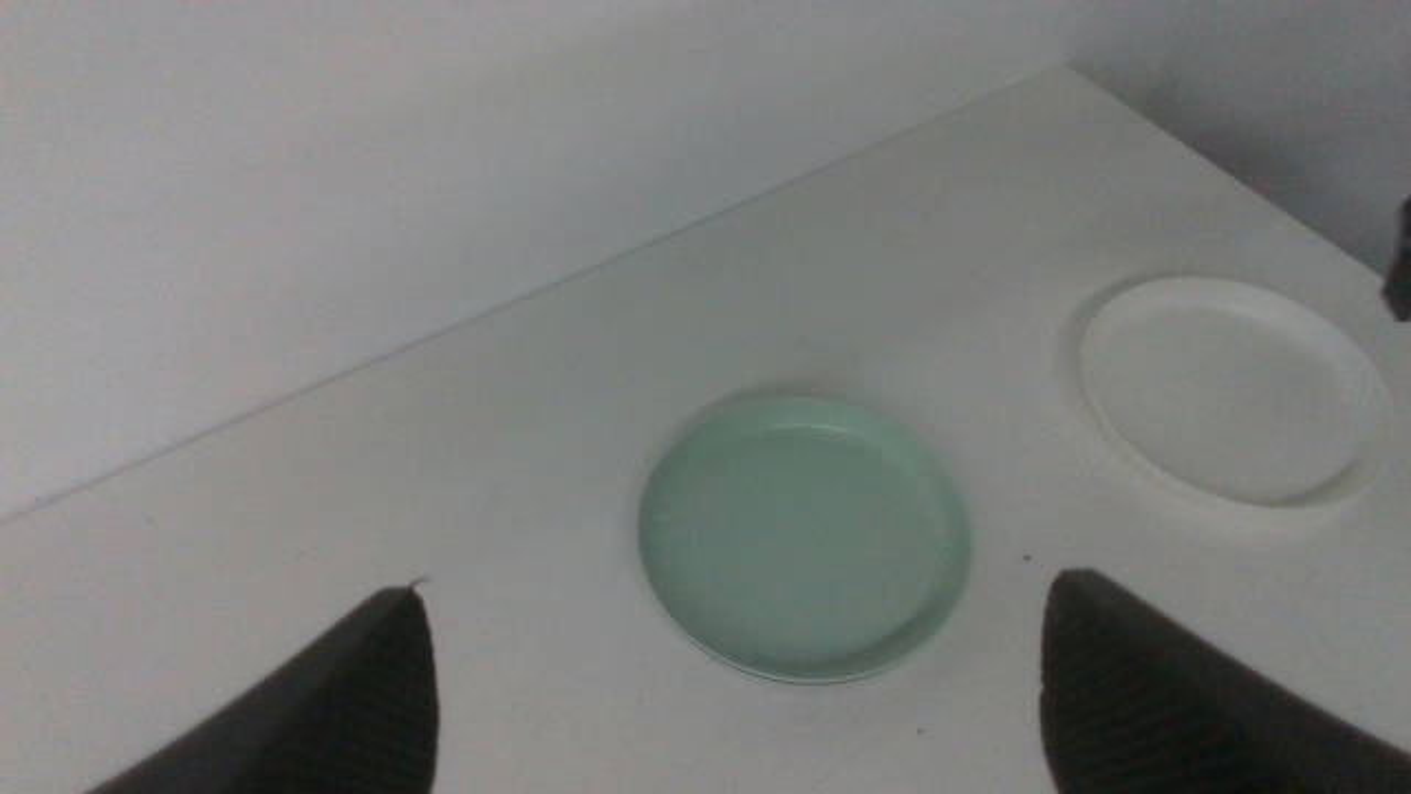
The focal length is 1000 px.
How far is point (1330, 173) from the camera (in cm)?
86.9
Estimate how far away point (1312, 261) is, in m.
0.69
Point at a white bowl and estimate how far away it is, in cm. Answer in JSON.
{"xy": [1220, 387], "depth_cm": 63.0}
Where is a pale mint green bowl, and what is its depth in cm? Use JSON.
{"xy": [805, 537], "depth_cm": 57.8}
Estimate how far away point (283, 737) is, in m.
0.08
